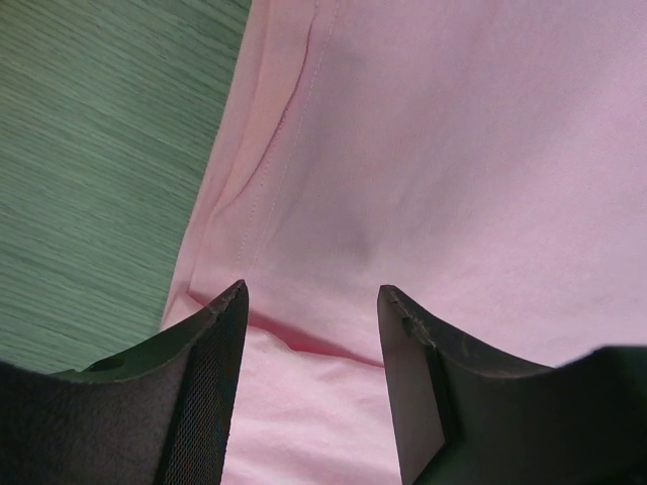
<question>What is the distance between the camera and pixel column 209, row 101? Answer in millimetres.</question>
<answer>136 millimetres</answer>
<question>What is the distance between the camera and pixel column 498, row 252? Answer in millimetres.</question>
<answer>168 millimetres</answer>
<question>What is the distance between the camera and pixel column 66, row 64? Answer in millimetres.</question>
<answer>128 millimetres</answer>
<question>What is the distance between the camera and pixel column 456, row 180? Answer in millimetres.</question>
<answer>153 millimetres</answer>
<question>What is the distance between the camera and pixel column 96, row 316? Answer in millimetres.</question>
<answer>171 millimetres</answer>
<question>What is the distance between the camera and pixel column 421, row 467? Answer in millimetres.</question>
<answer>92 millimetres</answer>
